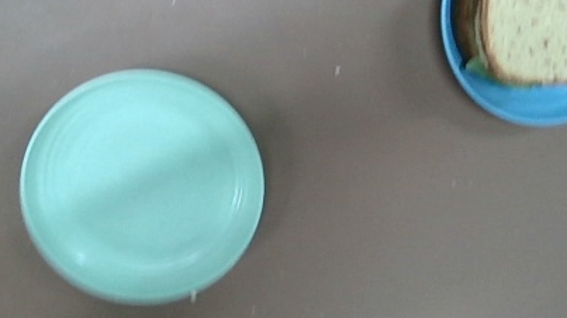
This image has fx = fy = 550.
<question>Does the width of the pale green plate near (144, 179) fall short of 30cm?
(A) Yes (B) No</question>
<answer>A</answer>
<question>Must the pale green plate near (144, 179) go left or right to be in the horizontal centre of the picture?
(A) left (B) right</question>
<answer>B</answer>
